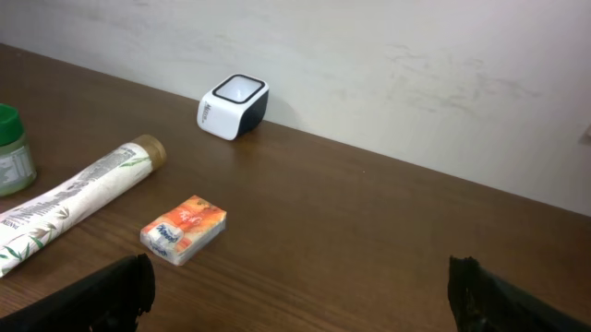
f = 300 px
Suppose the image is mirrored top-to-bottom; is the cream tube then positioned higher in it than the green-lidded jar?
Answer: yes
If detections are sorted by top-left-origin y in ascending order, which comes first, the cream tube or the green-lidded jar?
Answer: the green-lidded jar
Hit the cream tube sideways toward the farthest side edge of the frame. Which way is that, right or left?
Answer: right
The green-lidded jar lands on which side, left or right, if the image is flipped top-to-bottom?
Answer: left
If the camera turned toward the green-lidded jar and badly overshot, from which edge of the view would the green-lidded jar leave, left or right?
Answer: right
If the camera panned right, would the cream tube's distance from the centre of the view grow?
Answer: yes
